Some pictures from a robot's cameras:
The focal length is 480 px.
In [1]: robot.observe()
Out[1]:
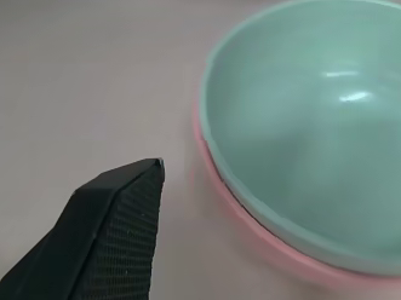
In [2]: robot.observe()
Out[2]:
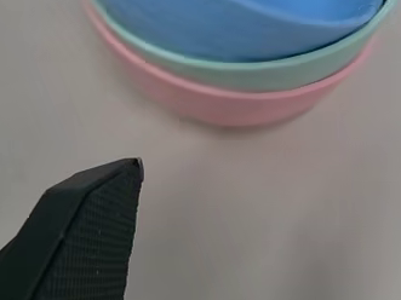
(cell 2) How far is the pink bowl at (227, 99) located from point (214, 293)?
The distance is about 7.9 centimetres.
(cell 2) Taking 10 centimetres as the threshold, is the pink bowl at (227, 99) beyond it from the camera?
Yes
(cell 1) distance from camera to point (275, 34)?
About 22.8 centimetres from the camera.
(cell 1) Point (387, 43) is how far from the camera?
It's about 23.7 centimetres away.
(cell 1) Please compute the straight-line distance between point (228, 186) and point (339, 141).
It comes to 8.9 centimetres.
